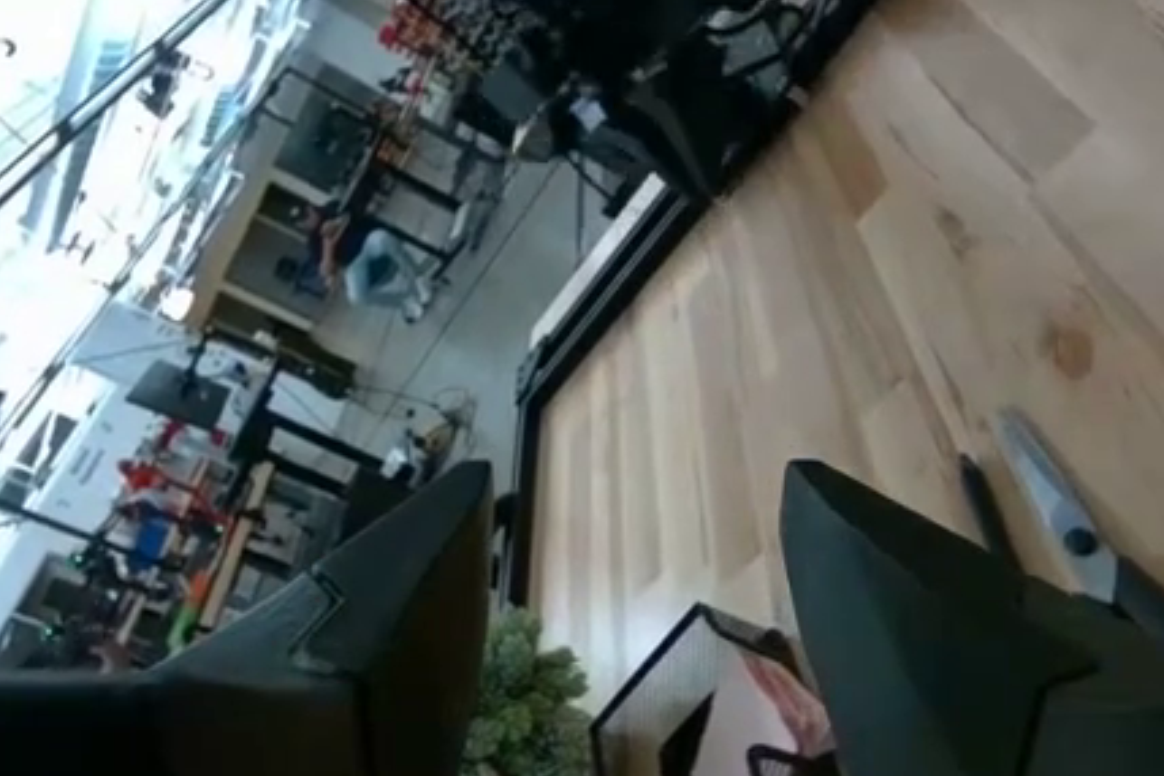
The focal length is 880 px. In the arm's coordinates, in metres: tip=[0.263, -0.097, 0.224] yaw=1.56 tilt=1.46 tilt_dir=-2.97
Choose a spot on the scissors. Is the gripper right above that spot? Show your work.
Scissors: pixel (1051, 511)
Spot straight below the gripper: right of the picture
Gap right in the picture ≈ -0.043 m
Gap up in the picture ≈ 0.178 m
Picture right, in the arm's axes = (cos(yaw), sin(yaw)) = (cos(1.56), sin(1.56)) = (0.011, 1.000)
Picture up, in the arm's axes = (-sin(yaw), cos(yaw)) = (-1.000, 0.011)
Move = gap right × picture right + gap up × picture up = -0.043 × (0.011, 1.000) + 0.178 × (-1.000, 0.011) = (-0.178, -0.041) m
Target = tip + move = (0.263, -0.097) + (-0.178, -0.041) = (0.085, -0.138) m
Distance to move = √((-0.178)² + (-0.041)²) = 0.183 m
Lined up (within 0.02 m)? 0.183 ≥ 0.02, so no
